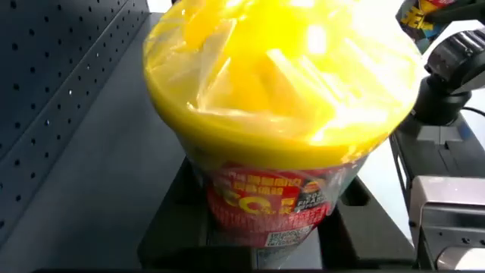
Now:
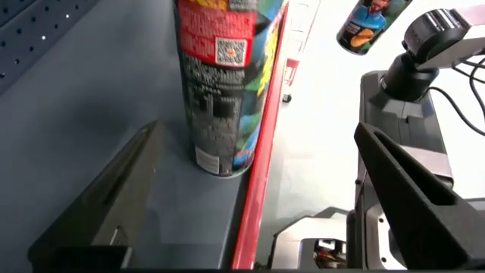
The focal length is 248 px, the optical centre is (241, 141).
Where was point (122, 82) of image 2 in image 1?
[152, 176]
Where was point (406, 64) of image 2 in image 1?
[434, 88]
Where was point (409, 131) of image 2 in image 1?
[453, 158]
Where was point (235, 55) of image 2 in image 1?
moved
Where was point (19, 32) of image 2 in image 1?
[29, 141]
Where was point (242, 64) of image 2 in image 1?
moved
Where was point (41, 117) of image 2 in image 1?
[67, 243]
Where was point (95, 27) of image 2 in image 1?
[107, 110]
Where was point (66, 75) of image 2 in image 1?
[86, 178]
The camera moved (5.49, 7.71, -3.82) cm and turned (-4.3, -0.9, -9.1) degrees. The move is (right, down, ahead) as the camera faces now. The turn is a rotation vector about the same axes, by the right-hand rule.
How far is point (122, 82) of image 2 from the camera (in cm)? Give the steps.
Same point in image 1: (152, 176)
Lens distortion: small
With the camera's turn undone = (152, 176) rotated by (4.3, 0.9, 9.1) degrees = (154, 143)
Parallax in y = 143 − 82 = 61 px
Pixels from centre = 143 − 141 = 2 px
Depth = (focal length × move down − pixels from centre × move ahead) / parallax = (248 × 7.71 − 2 × (-3.82)) / 61 = (1912.08 − (-7.64)) / 61 = 1919.72 / 61 = 31.5 cm
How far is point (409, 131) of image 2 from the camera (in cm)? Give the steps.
Same point in image 1: (453, 158)
Lens distortion: small
With the camera's turn undone = (453, 158) rotated by (4.3, 0.9, 9.1) degrees = (454, 173)
Parallax in x = 454 − 409 = 45 px
Pixels from centre = 454 − 241 = 213 px
Depth = (focal length × move right − pixels from centre × move ahead) / parallax = (248 × 5.49 − 213 × (-3.82)) / 45 = (1361.52 − (-813.66)) / 45 = 2175.18 / 45 = 48.3 cm
